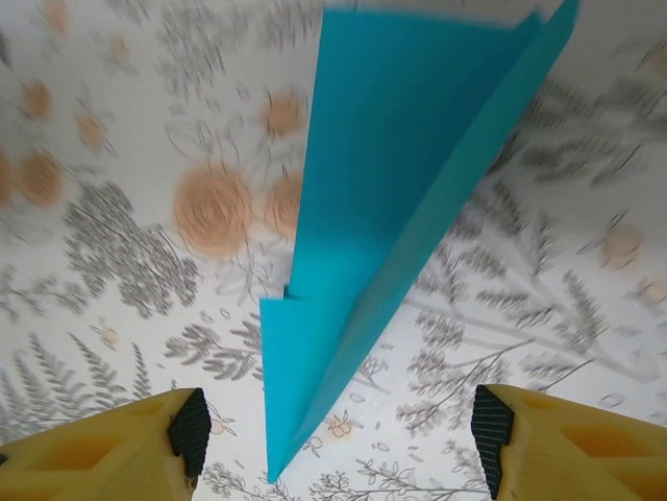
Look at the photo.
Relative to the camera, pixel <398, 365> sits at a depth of 167 mm.
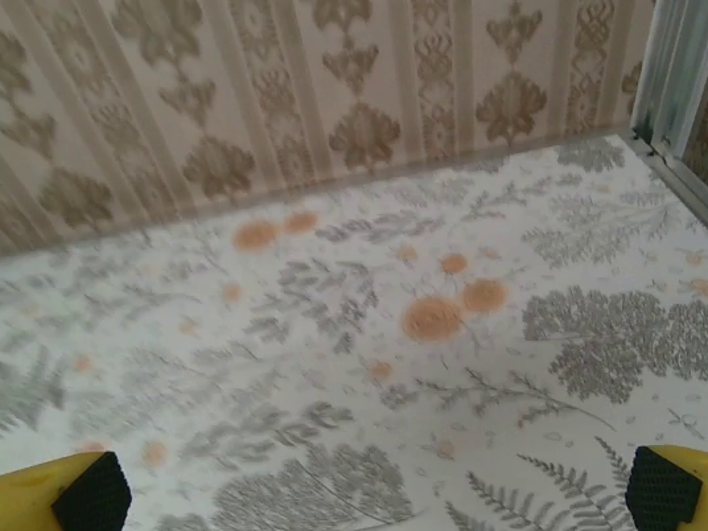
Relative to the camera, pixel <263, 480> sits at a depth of 289 mm.
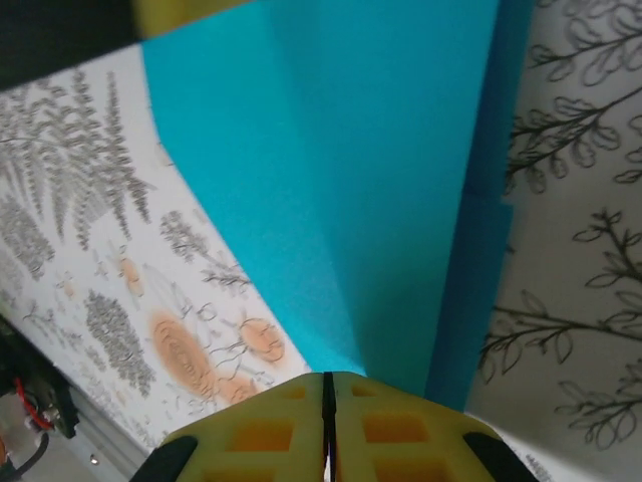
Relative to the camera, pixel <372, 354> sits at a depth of 96 mm.
